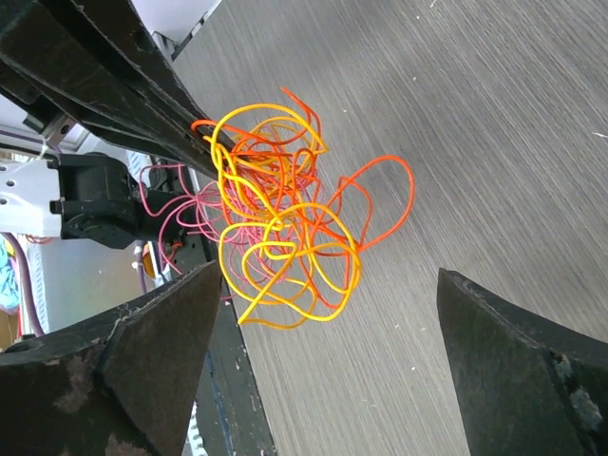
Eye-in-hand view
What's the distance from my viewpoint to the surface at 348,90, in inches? 15.4
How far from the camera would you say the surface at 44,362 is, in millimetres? 64
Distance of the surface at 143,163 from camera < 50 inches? yes
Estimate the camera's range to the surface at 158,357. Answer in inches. 4.0
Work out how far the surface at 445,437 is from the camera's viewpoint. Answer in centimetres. 29.5
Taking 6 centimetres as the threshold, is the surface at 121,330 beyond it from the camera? yes
